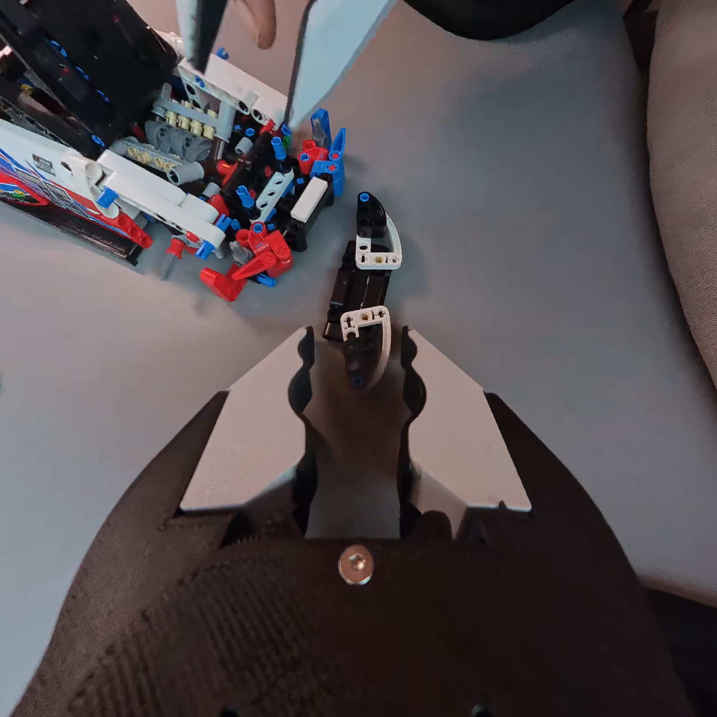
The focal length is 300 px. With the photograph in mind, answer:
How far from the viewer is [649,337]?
0.152 metres

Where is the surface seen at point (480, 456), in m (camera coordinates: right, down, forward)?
(0.030, 0.024, 0.073)

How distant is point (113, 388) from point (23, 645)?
0.110m

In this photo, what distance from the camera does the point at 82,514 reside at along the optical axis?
0.139 meters

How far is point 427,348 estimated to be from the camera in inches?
4.54

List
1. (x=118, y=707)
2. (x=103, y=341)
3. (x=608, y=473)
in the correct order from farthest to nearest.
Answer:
(x=103, y=341) → (x=608, y=473) → (x=118, y=707)

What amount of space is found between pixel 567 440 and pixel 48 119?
0.271m

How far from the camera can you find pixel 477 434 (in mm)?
79

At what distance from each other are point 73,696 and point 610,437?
0.184 meters

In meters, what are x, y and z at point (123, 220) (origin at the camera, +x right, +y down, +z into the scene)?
(-0.122, -0.072, 0.157)

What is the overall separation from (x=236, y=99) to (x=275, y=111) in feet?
0.065

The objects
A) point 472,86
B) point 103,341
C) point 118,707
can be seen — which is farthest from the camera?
point 472,86

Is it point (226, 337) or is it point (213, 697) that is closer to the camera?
point (213, 697)

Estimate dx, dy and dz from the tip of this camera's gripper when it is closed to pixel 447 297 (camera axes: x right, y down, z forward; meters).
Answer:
(0.048, -0.019, 0.009)

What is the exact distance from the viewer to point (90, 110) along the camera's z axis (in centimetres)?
12.7

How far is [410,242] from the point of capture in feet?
0.562

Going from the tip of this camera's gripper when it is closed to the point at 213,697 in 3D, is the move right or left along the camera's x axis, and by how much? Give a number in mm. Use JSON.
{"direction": "left", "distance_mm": 18}

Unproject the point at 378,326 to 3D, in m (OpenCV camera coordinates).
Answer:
(0.010, -0.015, 0.147)

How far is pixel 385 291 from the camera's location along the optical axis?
0.513 ft

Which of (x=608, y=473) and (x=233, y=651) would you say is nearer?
(x=233, y=651)

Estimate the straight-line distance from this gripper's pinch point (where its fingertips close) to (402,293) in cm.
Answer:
3.3

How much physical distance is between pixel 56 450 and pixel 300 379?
0.141 m

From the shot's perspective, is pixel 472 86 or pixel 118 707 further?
pixel 472 86

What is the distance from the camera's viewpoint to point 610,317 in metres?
0.155

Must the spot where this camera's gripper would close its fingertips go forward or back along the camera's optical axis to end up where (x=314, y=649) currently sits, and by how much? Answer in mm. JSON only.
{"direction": "back", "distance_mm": 111}

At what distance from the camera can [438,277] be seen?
0.165 meters

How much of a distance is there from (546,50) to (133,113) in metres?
0.260
